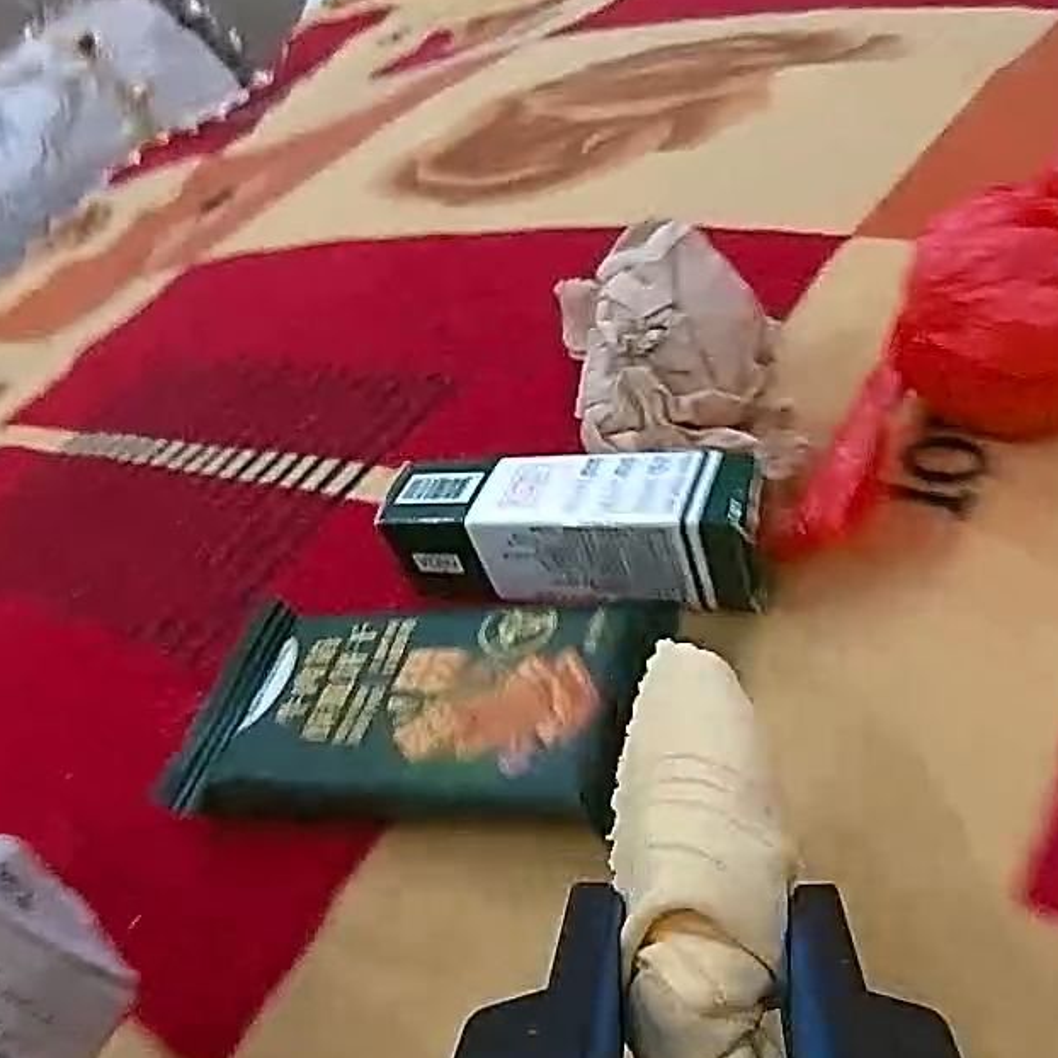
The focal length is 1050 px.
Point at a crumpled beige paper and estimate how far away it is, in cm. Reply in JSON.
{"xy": [674, 349], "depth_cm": 20.1}
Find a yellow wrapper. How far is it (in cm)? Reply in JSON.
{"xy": [699, 808], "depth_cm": 12.4}
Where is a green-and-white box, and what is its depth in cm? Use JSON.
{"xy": [580, 528], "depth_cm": 18.5}
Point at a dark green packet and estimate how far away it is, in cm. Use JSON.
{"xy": [436, 715], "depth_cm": 17.5}
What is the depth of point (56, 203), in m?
0.832
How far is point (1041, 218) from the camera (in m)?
0.179
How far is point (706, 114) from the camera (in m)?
0.377
